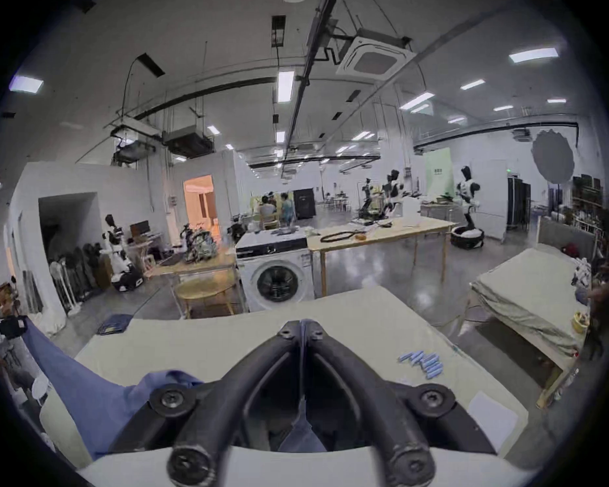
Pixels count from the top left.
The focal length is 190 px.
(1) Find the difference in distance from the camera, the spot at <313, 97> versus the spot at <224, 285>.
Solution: 14.2 feet
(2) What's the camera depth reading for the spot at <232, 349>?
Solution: 2.4 feet
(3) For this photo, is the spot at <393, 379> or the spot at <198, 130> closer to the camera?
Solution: the spot at <393, 379>
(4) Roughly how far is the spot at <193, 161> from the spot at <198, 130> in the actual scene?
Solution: 5.0 feet
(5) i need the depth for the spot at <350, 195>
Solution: 24.9 feet
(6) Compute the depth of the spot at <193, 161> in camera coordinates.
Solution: 17.2 feet
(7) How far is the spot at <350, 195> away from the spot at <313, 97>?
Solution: 14.7 feet
